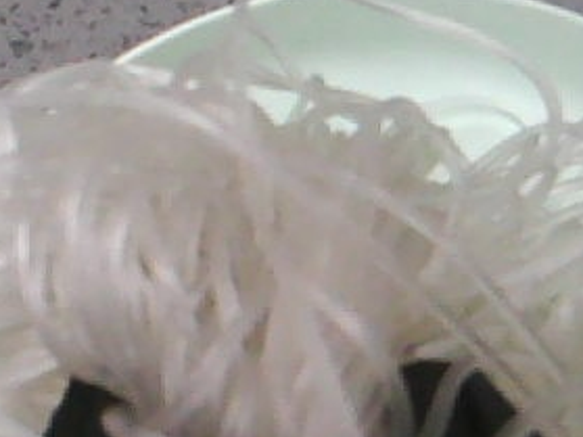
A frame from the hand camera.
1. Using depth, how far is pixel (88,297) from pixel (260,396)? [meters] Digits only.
0.022
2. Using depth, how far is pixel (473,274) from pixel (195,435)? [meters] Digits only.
0.040
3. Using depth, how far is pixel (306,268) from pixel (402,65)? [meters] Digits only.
0.105
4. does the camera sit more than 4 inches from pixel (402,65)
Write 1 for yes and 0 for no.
1
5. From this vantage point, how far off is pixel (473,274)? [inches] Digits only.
4.8
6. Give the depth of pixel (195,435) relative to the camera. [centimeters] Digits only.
10.2
